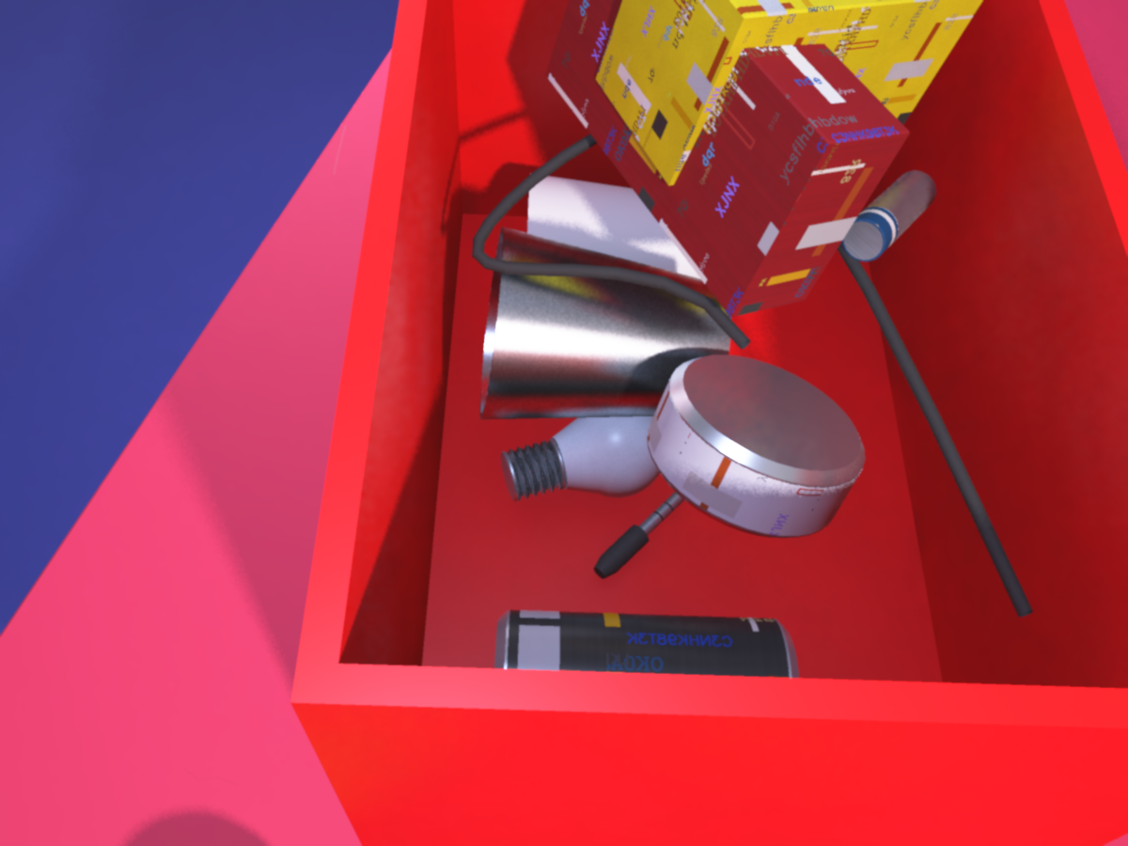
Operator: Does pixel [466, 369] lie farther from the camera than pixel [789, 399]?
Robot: Yep.
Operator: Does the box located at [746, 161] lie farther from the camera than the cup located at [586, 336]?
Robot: Nope.
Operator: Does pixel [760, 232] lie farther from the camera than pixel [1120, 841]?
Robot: Nope.
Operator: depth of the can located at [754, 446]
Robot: Relative to the camera, the can located at [754, 446] sits at a depth of 41.7 centimeters.
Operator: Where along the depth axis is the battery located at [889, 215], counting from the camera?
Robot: The camera depth at the battery located at [889, 215] is 45.1 centimeters.
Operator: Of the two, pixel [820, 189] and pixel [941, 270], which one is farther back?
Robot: Checking pixel [820, 189] against pixel [941, 270], the farther from the camera turns out to be pixel [941, 270].
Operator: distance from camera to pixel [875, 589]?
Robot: The estimated depth of pixel [875, 589] from the camera is 53.1 centimeters.
